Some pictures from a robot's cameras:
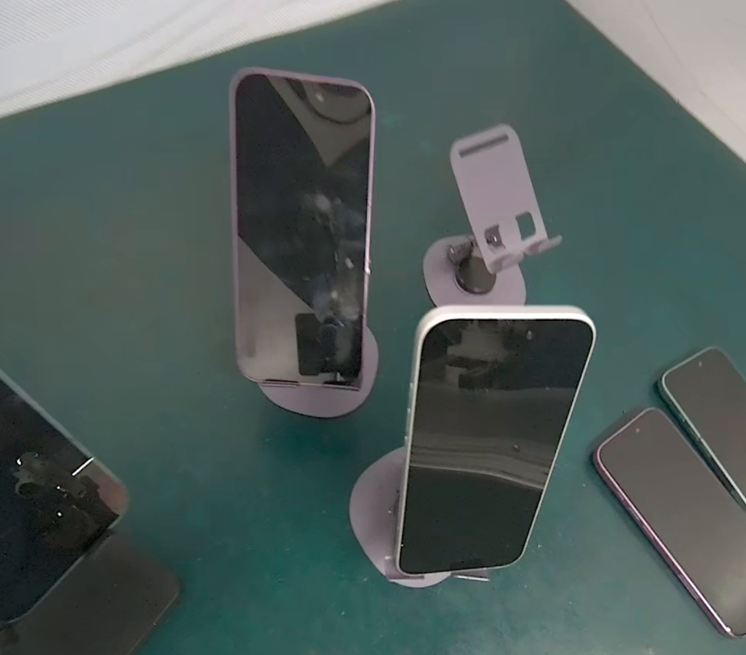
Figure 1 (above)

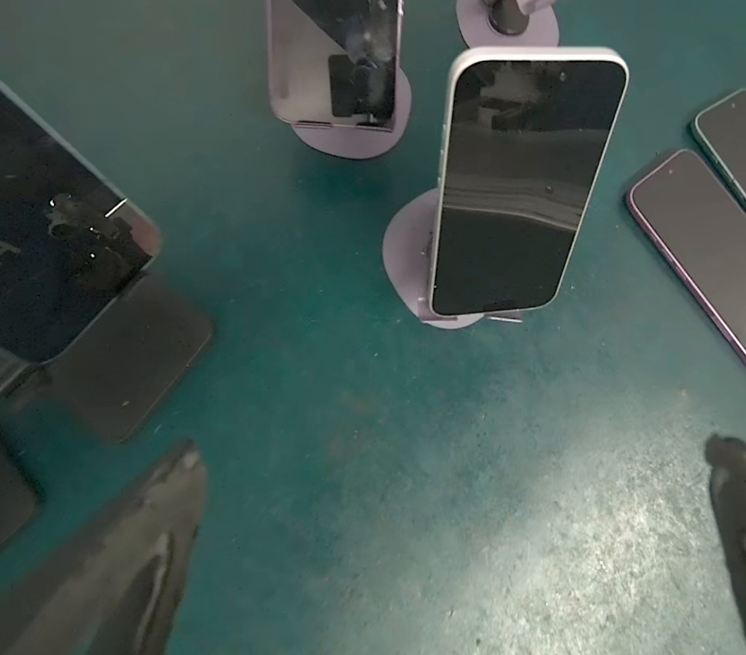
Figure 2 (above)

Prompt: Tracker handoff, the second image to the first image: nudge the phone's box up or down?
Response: down

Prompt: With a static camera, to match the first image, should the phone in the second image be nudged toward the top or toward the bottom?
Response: toward the bottom

